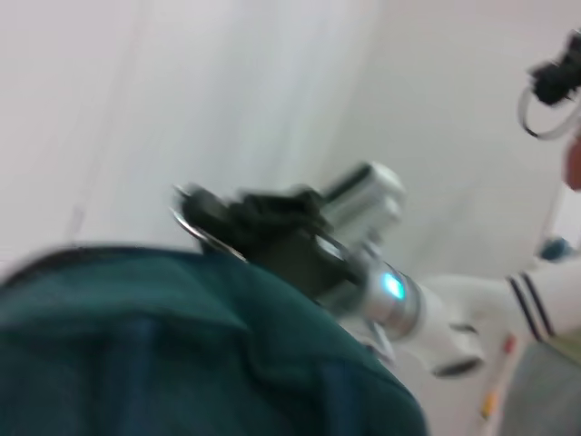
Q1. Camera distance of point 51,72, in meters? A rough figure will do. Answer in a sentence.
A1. The distance from the camera to point 51,72 is 0.53 meters.

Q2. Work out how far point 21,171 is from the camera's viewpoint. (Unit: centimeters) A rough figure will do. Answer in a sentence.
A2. Along the camera's viewing axis, point 21,171 is 54 centimeters out.

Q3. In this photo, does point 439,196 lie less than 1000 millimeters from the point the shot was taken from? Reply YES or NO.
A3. NO.

